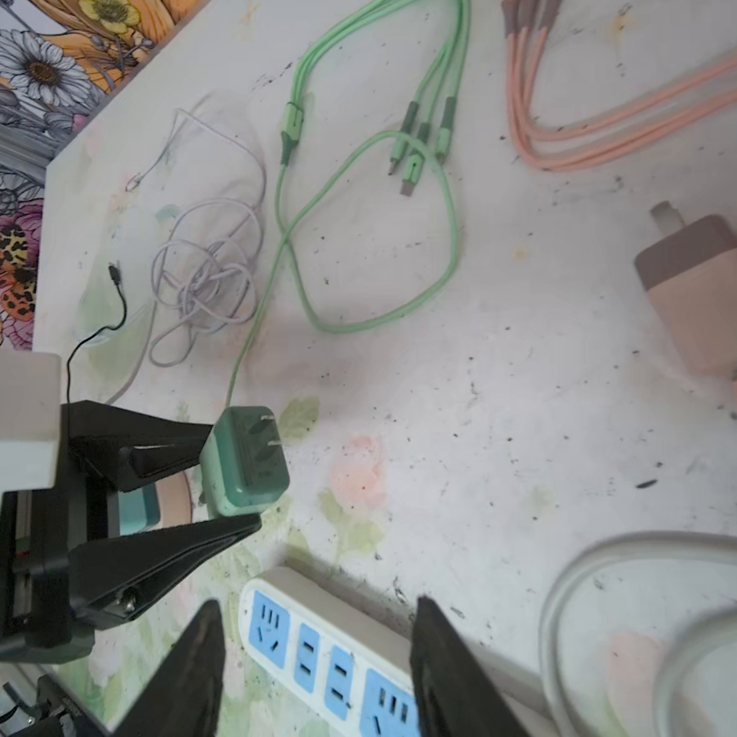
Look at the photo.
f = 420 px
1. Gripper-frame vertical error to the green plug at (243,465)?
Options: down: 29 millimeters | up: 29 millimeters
down: 29 millimeters
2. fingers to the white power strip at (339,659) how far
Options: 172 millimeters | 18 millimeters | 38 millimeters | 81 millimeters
172 millimeters
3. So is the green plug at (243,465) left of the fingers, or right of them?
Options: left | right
left
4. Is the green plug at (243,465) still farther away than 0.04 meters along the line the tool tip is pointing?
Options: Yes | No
Yes
